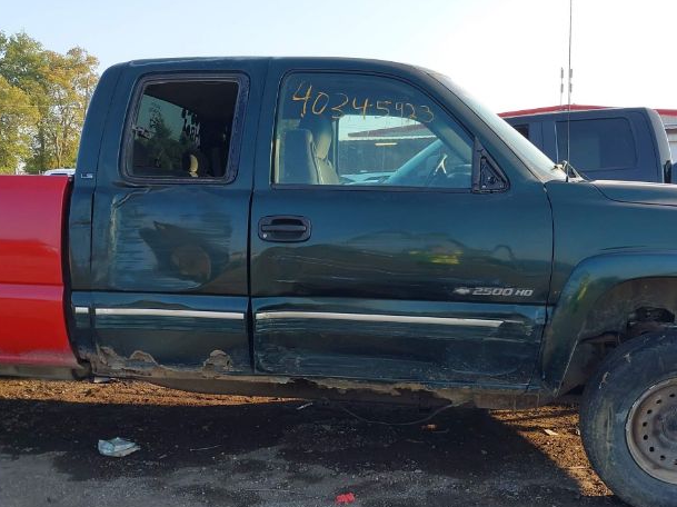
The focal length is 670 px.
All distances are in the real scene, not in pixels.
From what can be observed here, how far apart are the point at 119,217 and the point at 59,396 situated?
2.28 metres

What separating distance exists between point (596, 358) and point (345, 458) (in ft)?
4.93

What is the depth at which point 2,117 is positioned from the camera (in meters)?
38.4

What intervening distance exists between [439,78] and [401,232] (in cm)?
87

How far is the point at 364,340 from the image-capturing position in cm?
321

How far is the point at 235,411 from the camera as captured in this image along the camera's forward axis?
4.67 m

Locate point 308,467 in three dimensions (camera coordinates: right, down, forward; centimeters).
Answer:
(-17, 120, 370)

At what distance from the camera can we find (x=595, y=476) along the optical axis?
141 inches

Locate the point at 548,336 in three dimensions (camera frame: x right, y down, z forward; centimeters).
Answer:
(98, 39, 311)

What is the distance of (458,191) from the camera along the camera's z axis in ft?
10.5

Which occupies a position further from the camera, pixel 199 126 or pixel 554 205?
pixel 199 126

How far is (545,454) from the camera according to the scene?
392 centimetres

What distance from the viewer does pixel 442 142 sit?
3306 mm

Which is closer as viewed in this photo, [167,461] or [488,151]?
[488,151]

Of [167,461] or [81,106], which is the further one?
[81,106]

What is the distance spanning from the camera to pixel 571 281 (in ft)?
9.96

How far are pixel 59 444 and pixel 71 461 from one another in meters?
0.34

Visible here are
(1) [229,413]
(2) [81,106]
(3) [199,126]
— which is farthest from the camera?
(2) [81,106]

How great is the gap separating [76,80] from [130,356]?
44.1 meters

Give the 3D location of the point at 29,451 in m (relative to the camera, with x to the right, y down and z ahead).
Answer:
(-1.83, 1.18, 3.94)

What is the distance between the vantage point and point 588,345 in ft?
11.0

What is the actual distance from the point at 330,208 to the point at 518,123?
4.49m

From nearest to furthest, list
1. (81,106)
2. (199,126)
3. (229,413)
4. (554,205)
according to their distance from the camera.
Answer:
(554,205) → (199,126) → (229,413) → (81,106)
